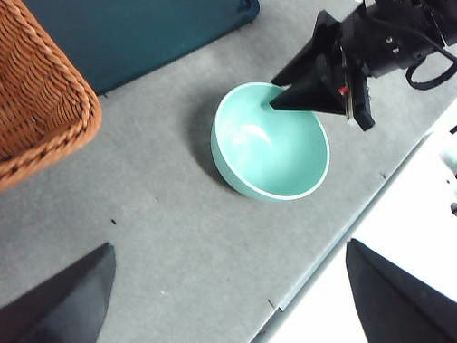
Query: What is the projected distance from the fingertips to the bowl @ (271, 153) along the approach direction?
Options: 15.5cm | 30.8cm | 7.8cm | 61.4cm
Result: 30.8cm
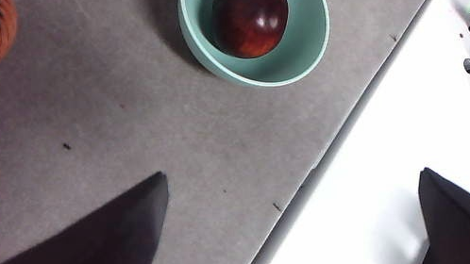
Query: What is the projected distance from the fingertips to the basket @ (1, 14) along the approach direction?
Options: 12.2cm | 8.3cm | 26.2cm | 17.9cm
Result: 12.2cm
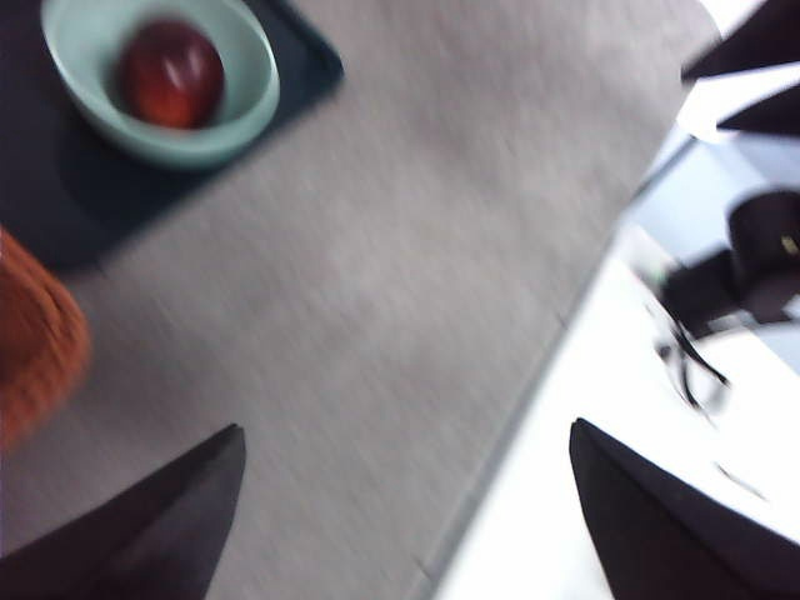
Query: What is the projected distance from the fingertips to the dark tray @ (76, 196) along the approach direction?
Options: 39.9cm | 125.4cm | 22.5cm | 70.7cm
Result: 22.5cm
